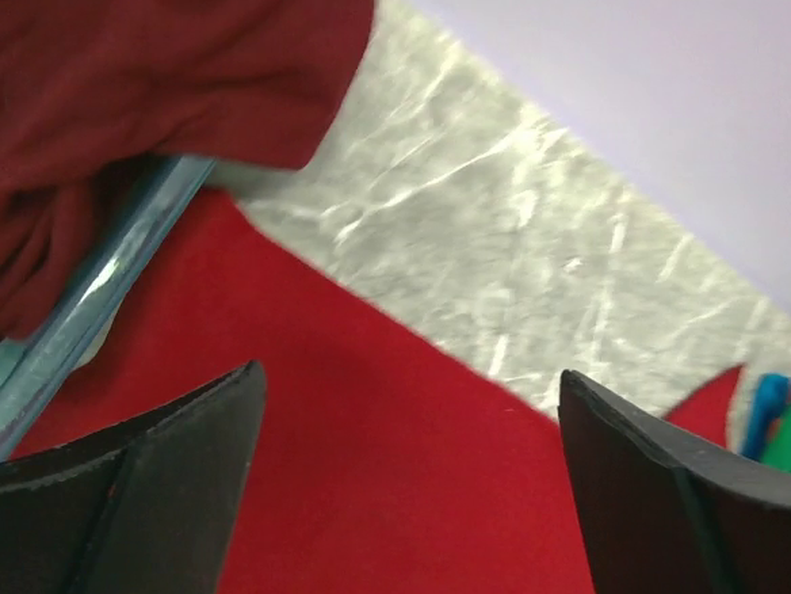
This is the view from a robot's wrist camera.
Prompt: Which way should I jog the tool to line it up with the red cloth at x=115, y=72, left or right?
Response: left

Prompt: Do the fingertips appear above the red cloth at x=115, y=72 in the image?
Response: no

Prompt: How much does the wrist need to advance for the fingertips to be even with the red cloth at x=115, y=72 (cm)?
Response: 7.7 centimetres

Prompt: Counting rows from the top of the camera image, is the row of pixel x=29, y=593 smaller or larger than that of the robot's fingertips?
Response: larger

